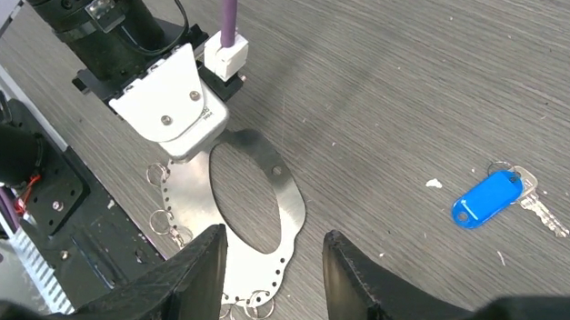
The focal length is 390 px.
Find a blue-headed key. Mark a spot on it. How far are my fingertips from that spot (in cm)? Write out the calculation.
Where the fingertips would meet: pixel (272, 239), depth ~ 14.9 cm
Blue-headed key: pixel (495, 193), depth ~ 25.8 cm
Forward = object depth - fingertip depth = 25.8 - 14.9 = 10.9 cm
Right of the fingertips ~ 14.5 cm
Down from the fingertips ~ -1.7 cm
Straight-line distance = sqrt(forward**2 + right**2 + down**2) = sqrt(10.9**2 + 14.5**2 + (-1.7)**2) = 18.2 cm
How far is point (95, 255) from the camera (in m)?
0.390
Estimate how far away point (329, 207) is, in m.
0.307
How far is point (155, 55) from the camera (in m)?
0.250
